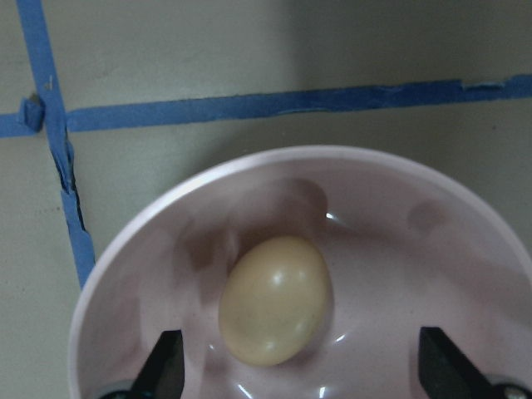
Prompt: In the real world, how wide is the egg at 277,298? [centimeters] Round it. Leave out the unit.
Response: 4

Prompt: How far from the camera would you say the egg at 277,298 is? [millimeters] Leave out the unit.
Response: 147

